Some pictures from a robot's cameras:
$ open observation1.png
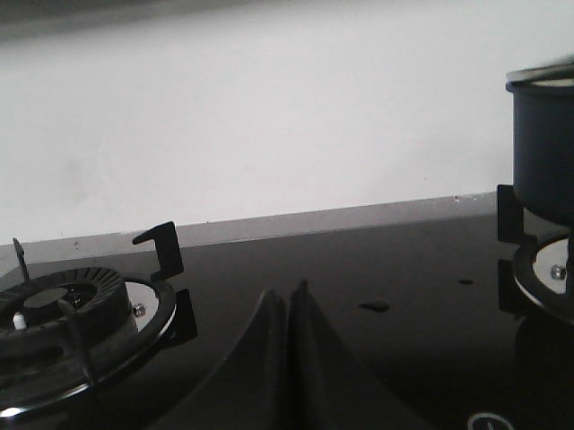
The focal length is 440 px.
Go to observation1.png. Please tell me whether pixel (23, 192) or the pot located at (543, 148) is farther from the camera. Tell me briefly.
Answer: Probably pixel (23, 192).
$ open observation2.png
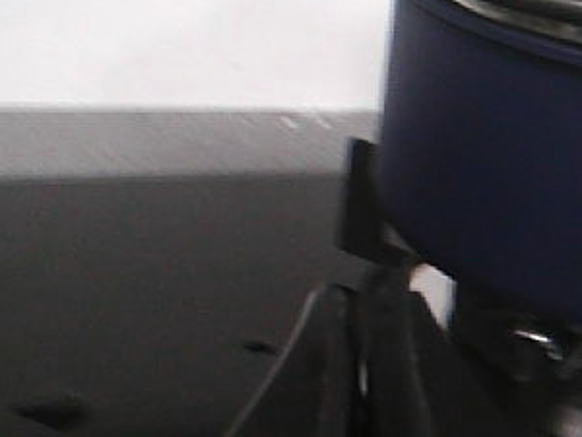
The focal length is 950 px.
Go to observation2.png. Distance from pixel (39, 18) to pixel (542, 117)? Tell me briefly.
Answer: Close to 372 millimetres.
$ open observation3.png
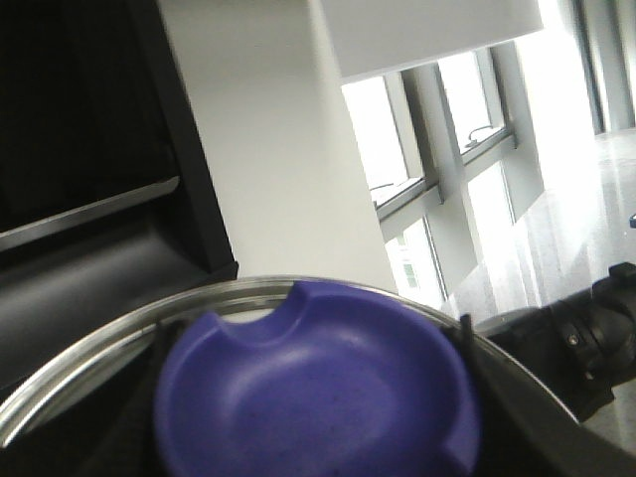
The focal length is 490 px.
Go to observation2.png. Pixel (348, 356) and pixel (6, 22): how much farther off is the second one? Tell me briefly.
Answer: Approximately 443 millimetres.
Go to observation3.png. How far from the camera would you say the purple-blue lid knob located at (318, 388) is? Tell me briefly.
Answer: Approximately 91 millimetres.
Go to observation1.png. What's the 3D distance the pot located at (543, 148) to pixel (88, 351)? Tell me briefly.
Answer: It comes to 305 millimetres.
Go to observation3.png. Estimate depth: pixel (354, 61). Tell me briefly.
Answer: Roughly 1065 millimetres.
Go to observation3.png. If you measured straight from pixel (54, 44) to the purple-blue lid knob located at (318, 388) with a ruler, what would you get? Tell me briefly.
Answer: Roughly 484 millimetres in a straight line.
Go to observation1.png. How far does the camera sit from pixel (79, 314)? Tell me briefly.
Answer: 300 millimetres or so.
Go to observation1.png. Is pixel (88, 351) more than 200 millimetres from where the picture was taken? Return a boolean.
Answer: true
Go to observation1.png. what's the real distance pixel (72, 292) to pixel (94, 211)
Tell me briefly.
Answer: That's roughly 249 millimetres.
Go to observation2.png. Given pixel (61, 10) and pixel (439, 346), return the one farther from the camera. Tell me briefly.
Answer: That's pixel (61, 10).
